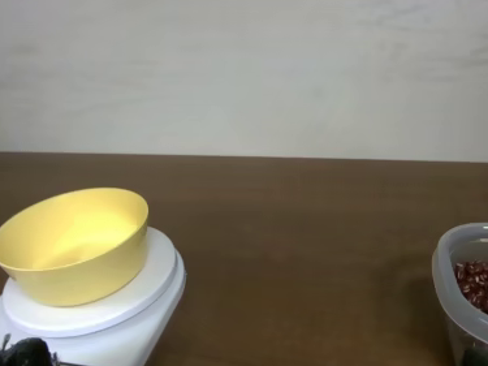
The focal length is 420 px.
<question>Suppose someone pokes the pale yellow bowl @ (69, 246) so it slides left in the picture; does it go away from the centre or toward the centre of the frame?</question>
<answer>away from the centre</answer>
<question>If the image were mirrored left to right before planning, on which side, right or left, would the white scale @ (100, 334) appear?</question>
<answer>right</answer>
